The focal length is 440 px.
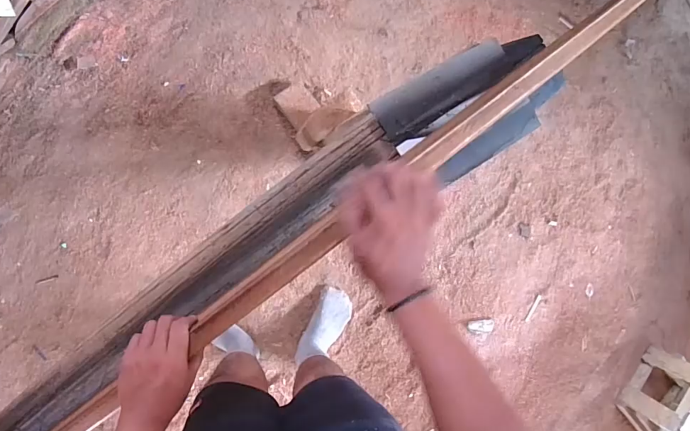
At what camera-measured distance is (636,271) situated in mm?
1555

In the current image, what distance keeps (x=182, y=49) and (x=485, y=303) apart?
1277 millimetres

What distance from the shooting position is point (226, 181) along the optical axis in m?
1.27

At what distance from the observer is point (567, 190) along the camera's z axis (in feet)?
4.82

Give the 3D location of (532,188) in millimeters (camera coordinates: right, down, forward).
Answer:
(677, -121, 1464)

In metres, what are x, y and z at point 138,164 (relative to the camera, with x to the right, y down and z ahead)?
(-0.612, -0.172, 1.214)

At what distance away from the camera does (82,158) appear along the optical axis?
1.19 meters

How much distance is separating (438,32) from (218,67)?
0.72 metres

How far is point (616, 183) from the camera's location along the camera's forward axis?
1.53 meters

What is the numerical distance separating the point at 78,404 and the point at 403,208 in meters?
0.56

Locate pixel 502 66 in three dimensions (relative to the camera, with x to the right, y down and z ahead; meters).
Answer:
(0.255, -0.237, 0.629)

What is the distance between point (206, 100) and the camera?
1.25 metres

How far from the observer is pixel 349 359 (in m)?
1.35

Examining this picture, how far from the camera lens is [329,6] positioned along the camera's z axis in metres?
1.29

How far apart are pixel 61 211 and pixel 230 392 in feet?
2.80

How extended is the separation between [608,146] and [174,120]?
1.59 m

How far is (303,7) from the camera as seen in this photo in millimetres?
1265
